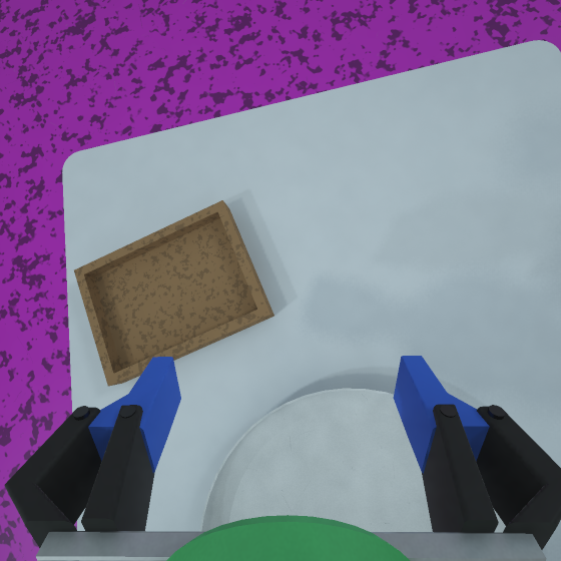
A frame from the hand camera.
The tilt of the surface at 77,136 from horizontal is 0°.
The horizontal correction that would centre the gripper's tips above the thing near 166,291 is 107 mm.
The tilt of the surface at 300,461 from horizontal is 0°.
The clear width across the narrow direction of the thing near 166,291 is 76 mm.
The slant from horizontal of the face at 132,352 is 0°.
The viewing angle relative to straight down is 13°.
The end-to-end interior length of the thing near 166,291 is 110 mm.
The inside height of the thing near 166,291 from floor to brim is 11 mm.
